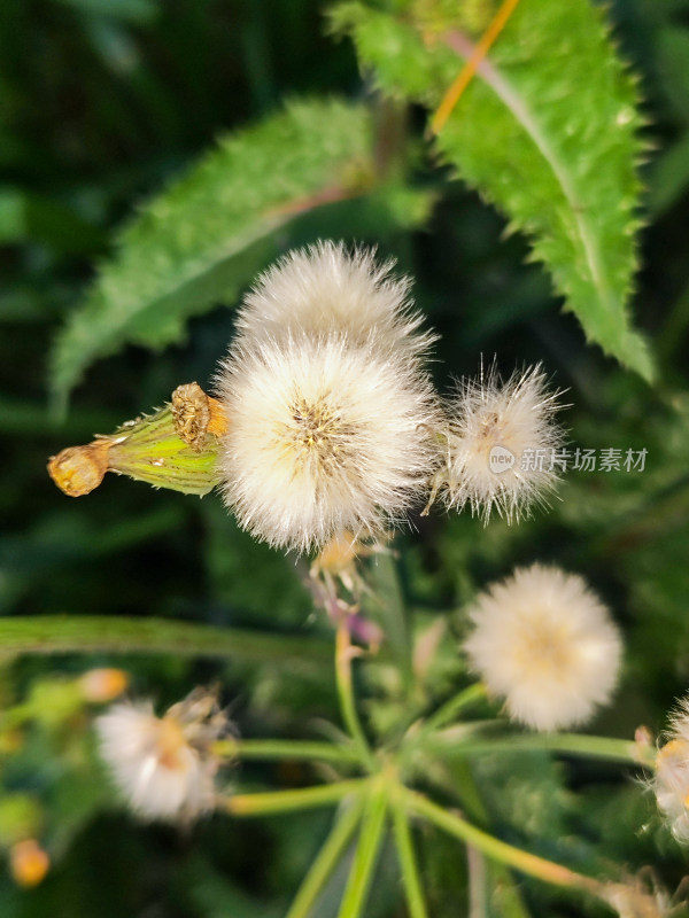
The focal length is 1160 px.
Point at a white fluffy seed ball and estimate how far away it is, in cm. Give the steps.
Position in the image: (323, 437)
Edges: (222, 451), (435, 419)
Size in pixels = √((435 - 222)² + (451 - 419)²) = 215 px
True size ≈ 2.5 cm
Depth = focal length · true size / size in pixels = 1160 · 2.5 / 215 = 13.5 cm
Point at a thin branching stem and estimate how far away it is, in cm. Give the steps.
Position in the image: (498, 846)
Edges: (400, 791), (602, 896)
Size in pixels = √((602 - 400)² + (896 - 791)²) = 228 px
True size ≈ 3.3 cm
Depth = focal length · true size / size in pixels = 1160 · 3.3 / 228 = 16.8 cm
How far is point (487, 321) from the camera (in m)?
0.237
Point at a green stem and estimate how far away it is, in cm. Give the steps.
Position in the image: (552, 745)
Edges: (426, 740), (653, 749)
Size in pixels = √((653 - 426)² + (749 - 740)²) = 227 px
True size ≈ 3.3 cm
Depth = focal length · true size / size in pixels = 1160 · 3.3 / 227 = 16.9 cm
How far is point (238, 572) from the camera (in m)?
0.242
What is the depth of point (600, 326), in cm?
15.4
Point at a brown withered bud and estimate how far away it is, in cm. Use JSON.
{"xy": [80, 467], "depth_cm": 13.0}
